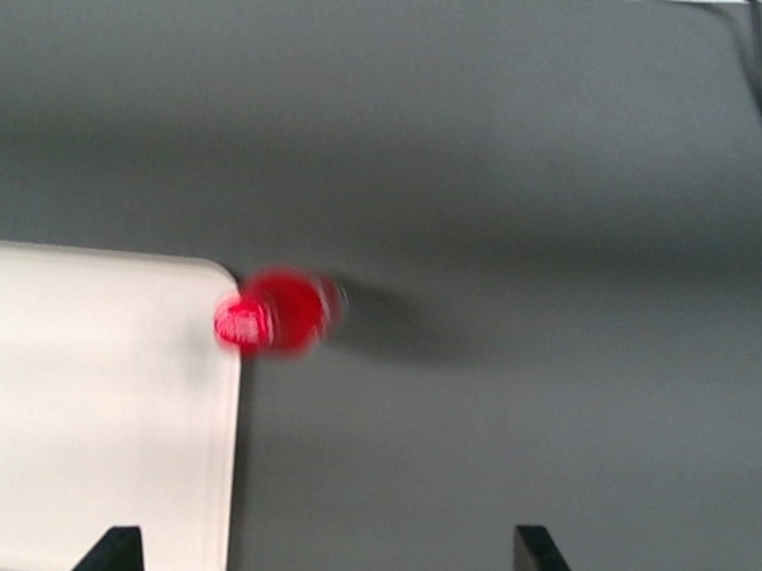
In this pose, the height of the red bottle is 16.5 cm.
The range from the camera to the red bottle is 31.7 cm.
